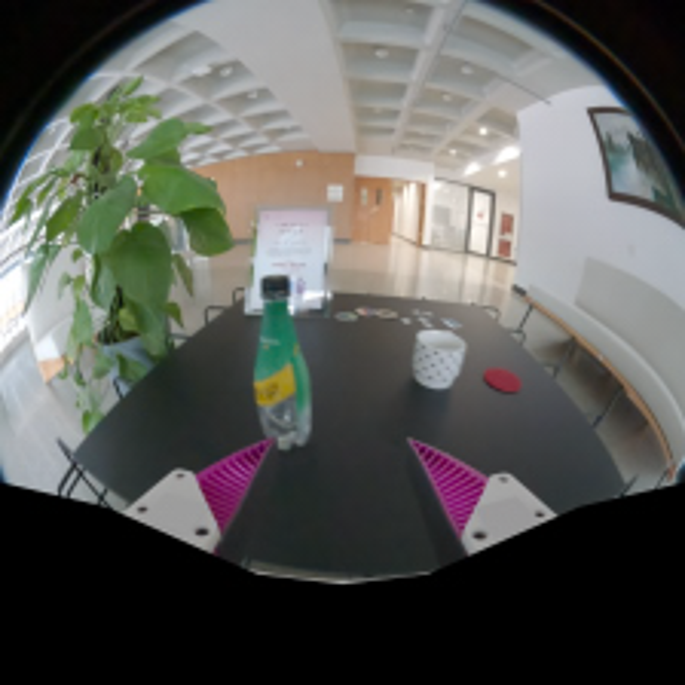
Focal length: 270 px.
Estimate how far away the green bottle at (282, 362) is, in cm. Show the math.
Actual span ≈ 4.8 cm
Edge pixels: (258, 362), (304, 362)
Apparent span = 304 - 258 = 46 px
Distance from the camera = focal length × actual span / apparent span = 270 × 4.8 / 46 = 28.2 cm
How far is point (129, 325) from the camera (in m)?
0.540
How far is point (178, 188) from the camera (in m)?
0.432
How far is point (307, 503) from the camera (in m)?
0.242
